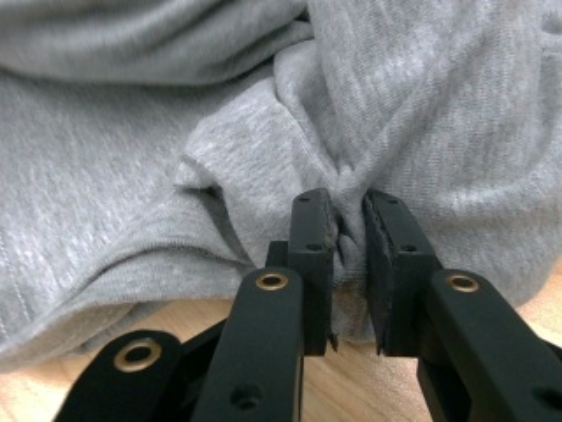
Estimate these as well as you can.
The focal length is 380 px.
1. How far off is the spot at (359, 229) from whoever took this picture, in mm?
~94 mm.
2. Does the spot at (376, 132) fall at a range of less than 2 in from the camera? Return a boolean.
False
